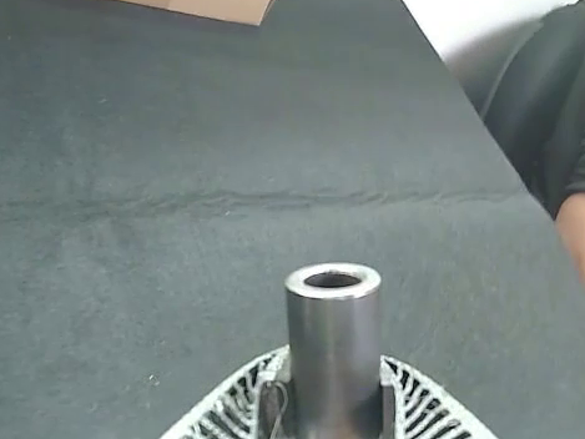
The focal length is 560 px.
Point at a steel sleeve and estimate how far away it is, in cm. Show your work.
Pixel: (331, 356)
Opposite edges: (290, 360), (379, 359)
Apparent span = sqrt((379 - 290)^2 + (360 - 359)^2) = 89 px
Actual span: about 1.9 cm
Depth = focal length * actual span / apparent span = 560 * 1.9 / 89 = 12.0 cm
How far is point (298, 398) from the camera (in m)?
0.123
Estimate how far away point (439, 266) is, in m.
0.429
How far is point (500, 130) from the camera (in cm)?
83.8
